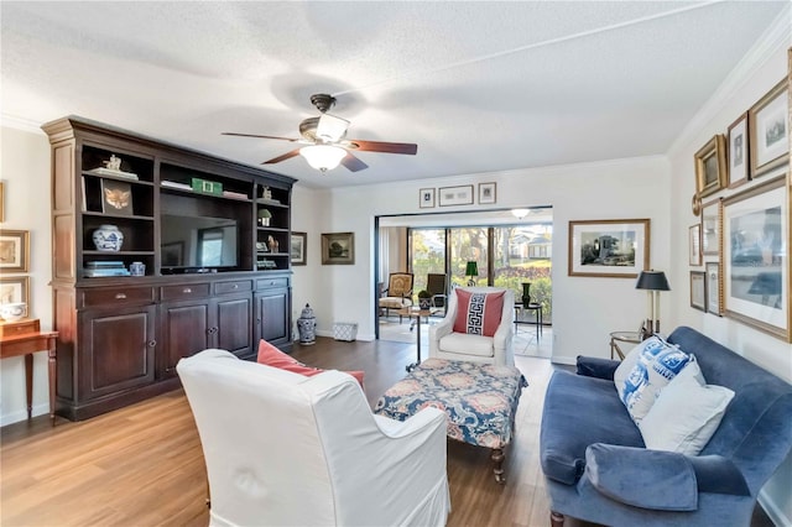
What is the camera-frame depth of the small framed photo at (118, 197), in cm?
349.4
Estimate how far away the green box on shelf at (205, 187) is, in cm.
421.5
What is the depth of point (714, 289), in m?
2.72
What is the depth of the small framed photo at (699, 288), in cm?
309.6
